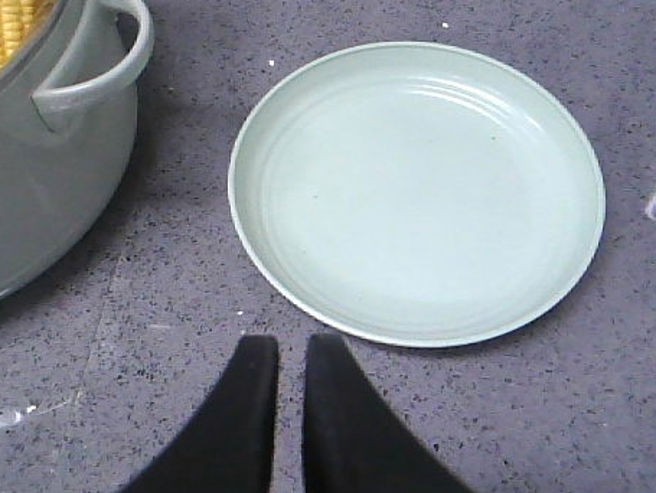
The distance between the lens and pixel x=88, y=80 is 32.0 cm.
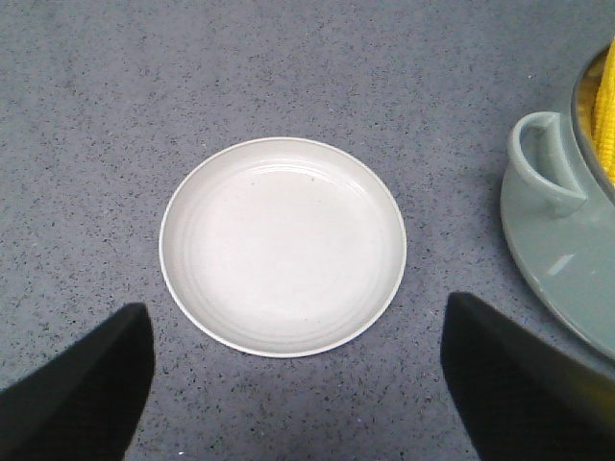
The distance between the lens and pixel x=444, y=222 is 42.8 cm.
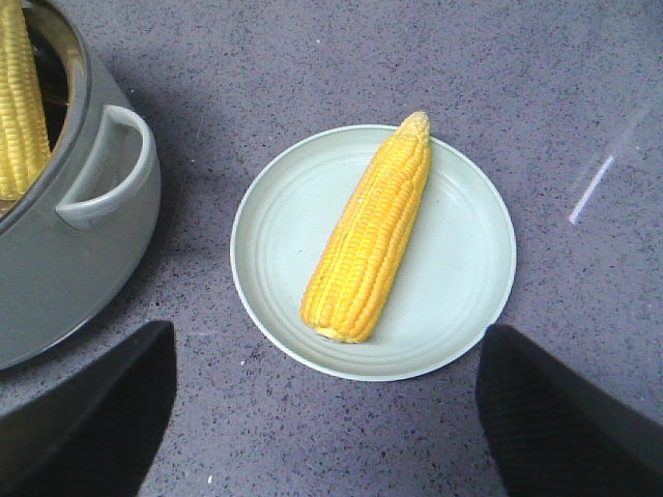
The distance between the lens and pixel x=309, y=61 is 48.0 cm.
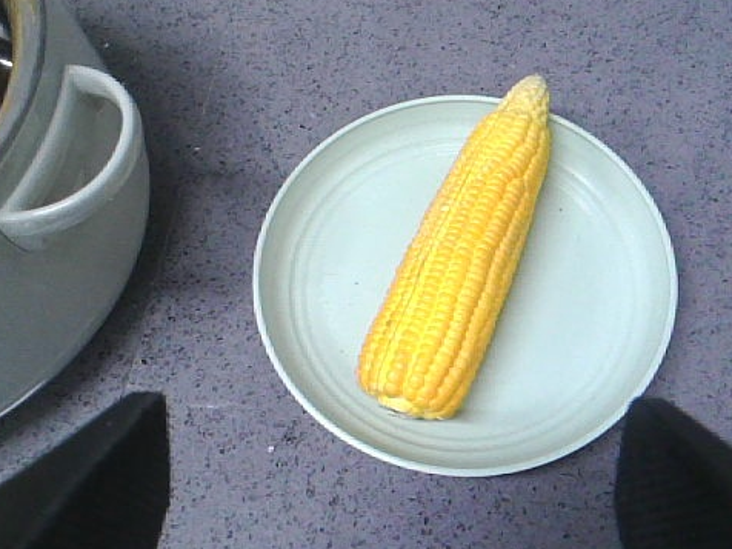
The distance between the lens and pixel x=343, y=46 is 46.3 cm.
